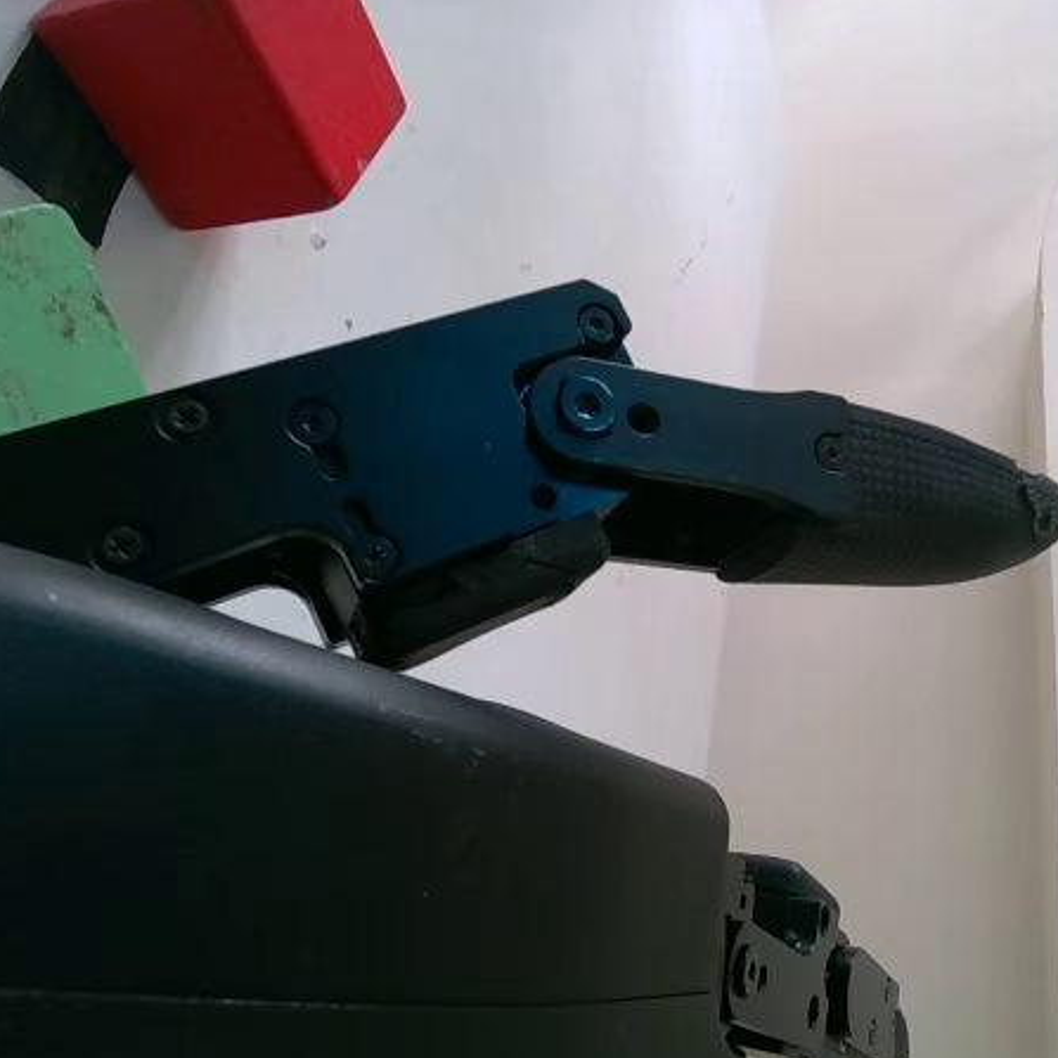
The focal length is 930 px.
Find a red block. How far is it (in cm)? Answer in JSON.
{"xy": [249, 102], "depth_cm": 18.4}
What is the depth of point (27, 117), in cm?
18.1
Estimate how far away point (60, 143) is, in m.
0.188
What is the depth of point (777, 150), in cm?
84.8
